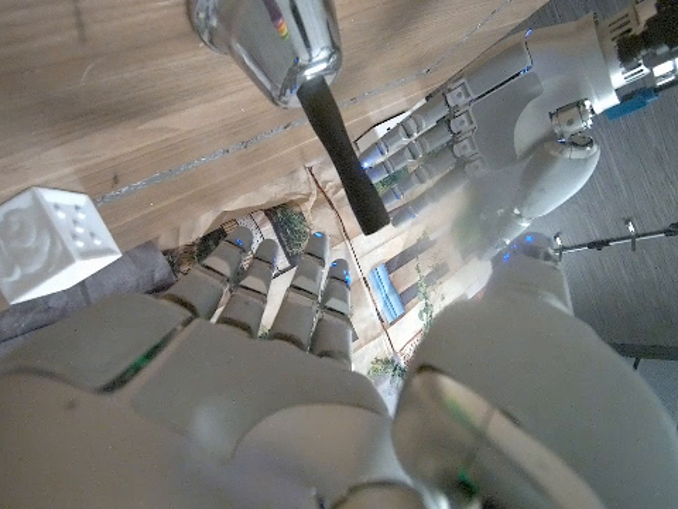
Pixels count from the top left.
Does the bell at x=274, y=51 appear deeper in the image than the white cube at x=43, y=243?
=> no
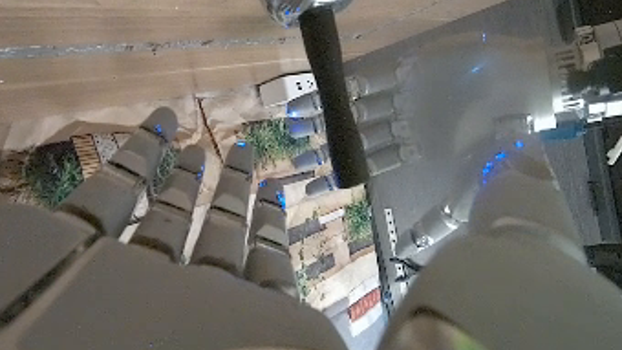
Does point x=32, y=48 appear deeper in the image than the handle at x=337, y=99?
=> yes
